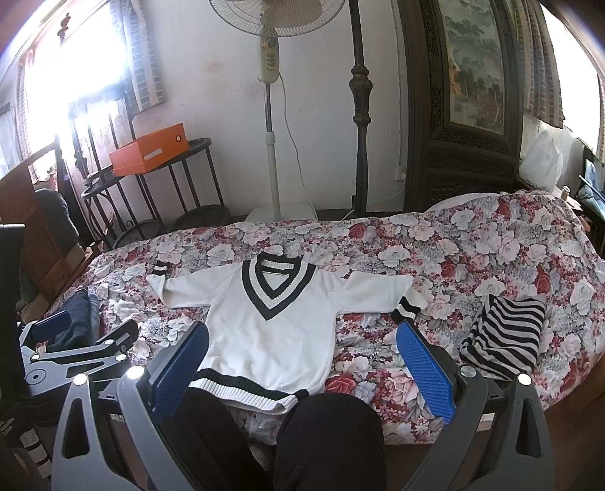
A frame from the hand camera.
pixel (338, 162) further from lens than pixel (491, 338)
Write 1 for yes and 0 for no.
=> 1
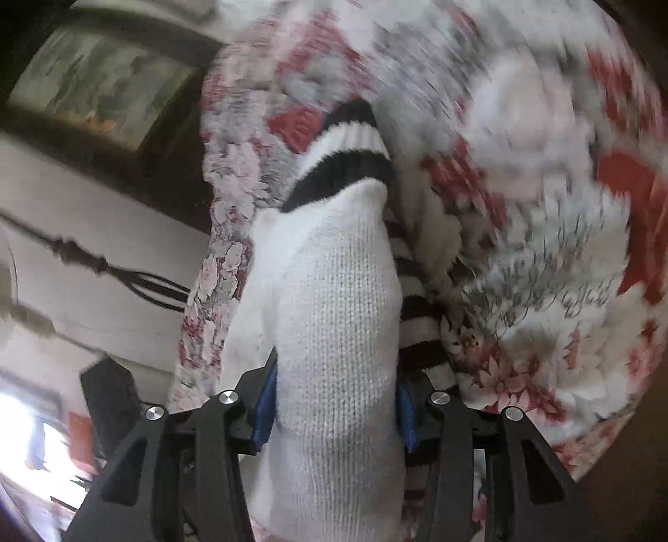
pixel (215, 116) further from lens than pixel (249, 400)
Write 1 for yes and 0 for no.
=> 1
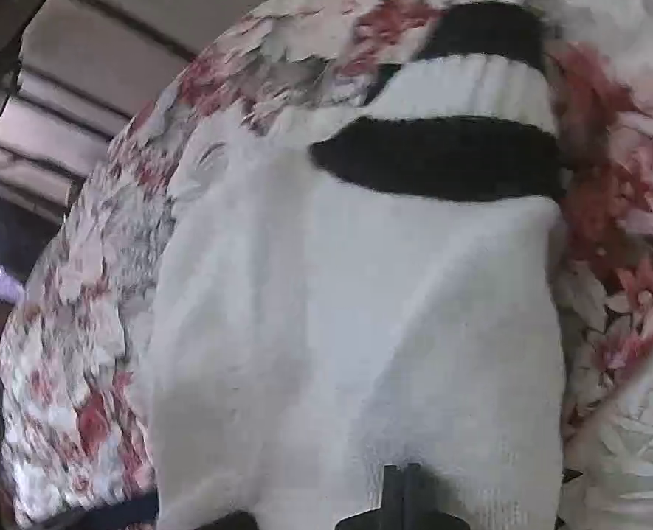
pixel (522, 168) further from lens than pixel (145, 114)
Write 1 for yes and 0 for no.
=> 0
